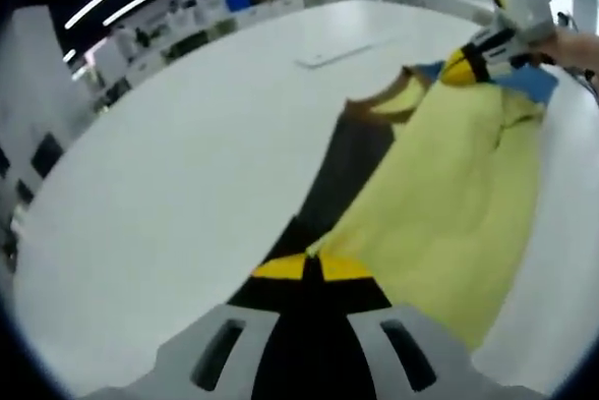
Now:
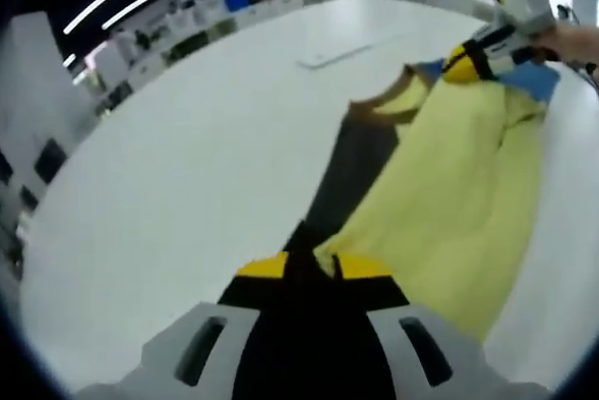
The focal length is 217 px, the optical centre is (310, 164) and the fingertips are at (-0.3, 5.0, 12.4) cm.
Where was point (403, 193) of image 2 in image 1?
[395, 190]
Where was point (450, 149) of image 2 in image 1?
[446, 149]
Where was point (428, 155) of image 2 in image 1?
[423, 153]
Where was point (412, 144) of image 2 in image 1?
[408, 143]
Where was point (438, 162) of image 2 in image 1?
[433, 160]
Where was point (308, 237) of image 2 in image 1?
[300, 234]
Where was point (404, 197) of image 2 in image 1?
[396, 194]
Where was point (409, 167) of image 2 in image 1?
[403, 164]
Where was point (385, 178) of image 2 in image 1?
[380, 176]
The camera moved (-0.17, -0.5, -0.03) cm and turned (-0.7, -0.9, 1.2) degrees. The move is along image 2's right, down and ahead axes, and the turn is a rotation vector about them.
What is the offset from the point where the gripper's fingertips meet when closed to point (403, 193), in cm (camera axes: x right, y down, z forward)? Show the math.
In image 1: (395, 190)
Lens distortion: small
Without the rotation = (395, 190) rotated by (0.7, 0.9, -1.2) degrees = (399, 186)
Shift in y = 186 - 193 = -7 px, too small to triangulate
Estimated depth ~ 13.2 cm
Right of the camera ~ 6.1 cm
Down from the camera ~ 1.9 cm
Offset = (right, down, depth) - fingertips = (6.1, 1.9, 13.2) - (-0.3, 5.0, 12.4) = (6.4, -3.1, 0.8) cm
Between the fingers? no
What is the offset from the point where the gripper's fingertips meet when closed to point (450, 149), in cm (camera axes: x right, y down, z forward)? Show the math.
In image 1: (446, 149)
Lens distortion: too large to triangulate
Estimated depth ~ 15.8 cm
Right of the camera ~ 12.0 cm
Down from the camera ~ -1.3 cm
Offset = (right, down, depth) - fingertips = (12.0, -1.3, 15.8) - (-0.3, 5.0, 12.4) = (12.3, -6.3, 3.4) cm
Between the fingers? no
